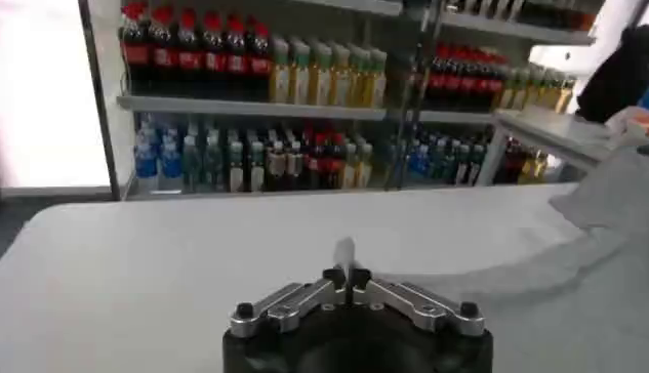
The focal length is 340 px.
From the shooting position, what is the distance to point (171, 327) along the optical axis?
254 millimetres

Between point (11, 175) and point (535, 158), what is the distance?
8.077ft

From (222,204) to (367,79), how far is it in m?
0.949

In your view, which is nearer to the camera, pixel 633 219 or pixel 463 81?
pixel 633 219

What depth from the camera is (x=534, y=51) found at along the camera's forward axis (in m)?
1.754

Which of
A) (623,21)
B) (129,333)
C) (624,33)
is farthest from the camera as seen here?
(623,21)

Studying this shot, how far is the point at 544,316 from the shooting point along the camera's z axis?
312 mm

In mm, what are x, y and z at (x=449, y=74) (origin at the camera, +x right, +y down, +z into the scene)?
(492, -441, 1328)

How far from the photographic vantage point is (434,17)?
107.8cm

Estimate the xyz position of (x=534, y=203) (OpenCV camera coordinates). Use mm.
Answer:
(339, 27, 540)

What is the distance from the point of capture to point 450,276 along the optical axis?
34.9 centimetres

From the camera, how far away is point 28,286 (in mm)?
272

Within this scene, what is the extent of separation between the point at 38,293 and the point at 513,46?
6.759 feet

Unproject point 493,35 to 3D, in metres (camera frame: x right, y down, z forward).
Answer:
(0.825, -0.737, 1.643)

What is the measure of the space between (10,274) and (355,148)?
44.35 inches

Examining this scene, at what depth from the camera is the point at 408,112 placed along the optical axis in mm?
1218

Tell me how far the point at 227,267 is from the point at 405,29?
1.110 m

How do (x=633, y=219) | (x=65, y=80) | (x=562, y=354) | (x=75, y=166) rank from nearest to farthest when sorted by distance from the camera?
1. (x=562, y=354)
2. (x=633, y=219)
3. (x=65, y=80)
4. (x=75, y=166)

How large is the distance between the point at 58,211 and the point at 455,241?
0.452 metres

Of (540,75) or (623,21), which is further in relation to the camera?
(623,21)

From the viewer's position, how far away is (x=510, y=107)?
4.876ft

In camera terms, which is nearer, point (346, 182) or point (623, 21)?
point (346, 182)

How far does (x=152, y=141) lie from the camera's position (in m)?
1.135
